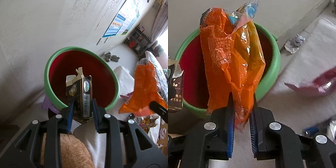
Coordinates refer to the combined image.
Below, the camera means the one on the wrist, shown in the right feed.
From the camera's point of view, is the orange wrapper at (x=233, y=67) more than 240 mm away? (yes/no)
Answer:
no
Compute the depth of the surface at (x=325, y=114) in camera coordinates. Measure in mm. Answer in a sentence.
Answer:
The surface at (x=325, y=114) has a depth from the camera of 233 mm.
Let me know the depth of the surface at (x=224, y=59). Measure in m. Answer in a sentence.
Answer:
The surface at (x=224, y=59) has a depth from the camera of 0.117 m.
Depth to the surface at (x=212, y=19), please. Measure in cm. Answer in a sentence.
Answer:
Relative to the camera, the surface at (x=212, y=19) sits at a depth of 12.3 cm.
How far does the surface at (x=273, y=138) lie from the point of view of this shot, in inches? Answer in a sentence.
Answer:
The range from the camera to the surface at (x=273, y=138) is 3.2 in.
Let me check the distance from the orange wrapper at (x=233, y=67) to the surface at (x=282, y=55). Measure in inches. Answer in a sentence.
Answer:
Measured point to point, the orange wrapper at (x=233, y=67) and the surface at (x=282, y=55) are 29.4 in apart.
